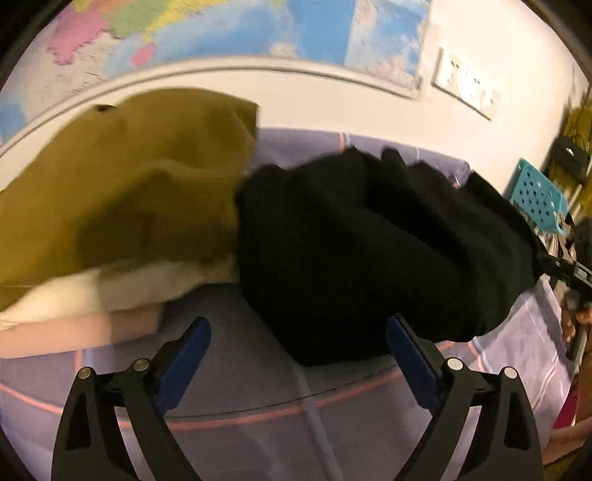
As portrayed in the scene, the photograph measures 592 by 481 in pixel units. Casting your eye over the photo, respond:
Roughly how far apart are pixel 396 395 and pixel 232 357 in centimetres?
11.1

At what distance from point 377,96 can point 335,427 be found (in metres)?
0.417

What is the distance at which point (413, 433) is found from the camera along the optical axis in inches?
3.98

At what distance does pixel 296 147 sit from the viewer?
313mm

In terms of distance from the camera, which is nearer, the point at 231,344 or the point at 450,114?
the point at 231,344

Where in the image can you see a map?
(221, 25)

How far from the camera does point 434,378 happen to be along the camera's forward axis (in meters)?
0.058

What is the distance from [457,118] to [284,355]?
0.534 metres

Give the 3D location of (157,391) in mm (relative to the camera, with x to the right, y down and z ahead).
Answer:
(-45, 44, 53)

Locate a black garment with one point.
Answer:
[370,251]

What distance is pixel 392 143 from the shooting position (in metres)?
0.355

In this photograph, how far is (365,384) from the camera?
126mm

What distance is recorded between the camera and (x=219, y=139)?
12.1 cm

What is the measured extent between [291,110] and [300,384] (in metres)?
0.333

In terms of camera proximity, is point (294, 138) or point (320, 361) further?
point (294, 138)

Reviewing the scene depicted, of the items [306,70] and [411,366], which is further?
[306,70]

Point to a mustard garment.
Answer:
[122,192]

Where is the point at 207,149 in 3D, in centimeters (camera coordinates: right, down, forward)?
(-5.1, -6.0, 11.5)

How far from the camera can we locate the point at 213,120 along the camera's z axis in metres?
0.118

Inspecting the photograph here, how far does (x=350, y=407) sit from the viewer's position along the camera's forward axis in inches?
4.50
